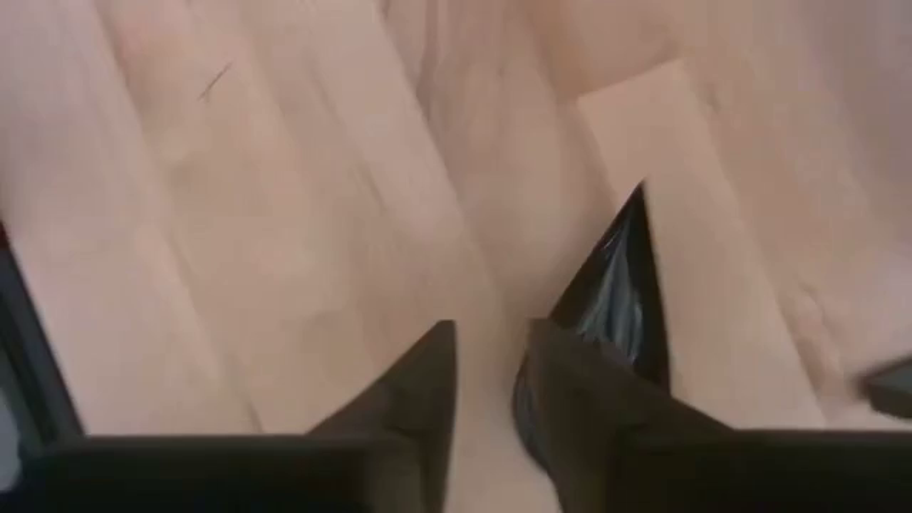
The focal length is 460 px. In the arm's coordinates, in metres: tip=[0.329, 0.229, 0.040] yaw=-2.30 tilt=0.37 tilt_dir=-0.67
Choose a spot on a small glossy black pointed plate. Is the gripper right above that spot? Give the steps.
Small glossy black pointed plate: at (614, 291)
Where the gripper would land: (485, 315)
Gap right in the picture ~ 0.039 m
Gap up in the picture ~ 0.009 m
Picture right, in the arm's axes = (cos(yaw), sin(yaw)) = (cos(-2.30), sin(-2.30)) = (-0.666, -0.746)
Picture up, in the arm's axes = (-sin(yaw), cos(yaw)) = (0.746, -0.666)
Move = gap right * picture right + gap up * picture up = 0.039 * (-0.666, -0.746) + 0.009 * (0.746, -0.666) = (-0.019, -0.035) m
New position = tip + move = (0.329, 0.229) + (-0.019, -0.035) = (0.310, 0.194) m
Length of the move = sqrt((-0.019)**2 + (-0.035)**2) = 0.040 m
Lined up (within 0.02 m)? 0.040 >= 0.02, so no
